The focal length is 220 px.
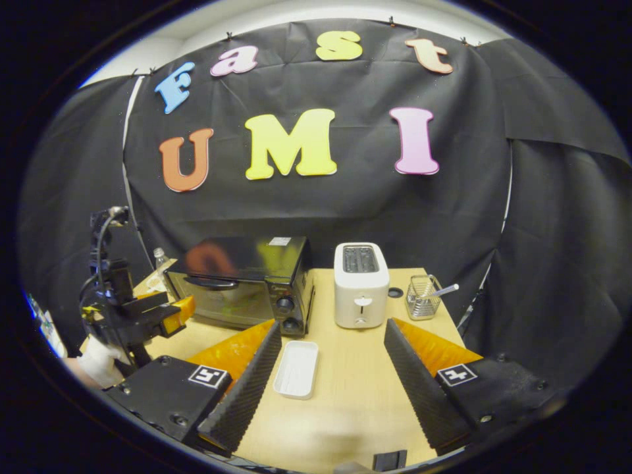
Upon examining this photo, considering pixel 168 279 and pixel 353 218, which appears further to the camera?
pixel 353 218

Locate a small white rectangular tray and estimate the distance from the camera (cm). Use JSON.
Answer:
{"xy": [296, 369], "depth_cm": 34.3}

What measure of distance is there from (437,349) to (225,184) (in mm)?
925

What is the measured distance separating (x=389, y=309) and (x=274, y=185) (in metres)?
0.646

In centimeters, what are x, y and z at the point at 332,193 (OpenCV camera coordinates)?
(6.0, -18.7, 77.4)

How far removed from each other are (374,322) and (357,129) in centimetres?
72.1

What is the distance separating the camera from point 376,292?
41.7 centimetres

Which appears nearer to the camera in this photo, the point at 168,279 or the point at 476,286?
the point at 168,279

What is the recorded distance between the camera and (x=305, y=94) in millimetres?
649

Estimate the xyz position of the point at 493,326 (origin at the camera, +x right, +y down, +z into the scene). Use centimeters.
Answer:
(79.8, 45.7, 60.9)

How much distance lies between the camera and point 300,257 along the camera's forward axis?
474 mm

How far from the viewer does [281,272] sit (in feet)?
1.347

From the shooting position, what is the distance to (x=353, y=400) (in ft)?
0.893

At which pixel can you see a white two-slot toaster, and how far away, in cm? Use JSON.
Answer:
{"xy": [360, 284], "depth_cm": 41.5}

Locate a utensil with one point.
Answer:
(448, 289)

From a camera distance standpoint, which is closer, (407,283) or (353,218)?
(407,283)

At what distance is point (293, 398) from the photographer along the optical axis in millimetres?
283

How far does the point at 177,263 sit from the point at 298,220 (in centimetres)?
49.8

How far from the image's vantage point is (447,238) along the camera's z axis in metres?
0.749

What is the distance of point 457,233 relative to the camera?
73.2 cm
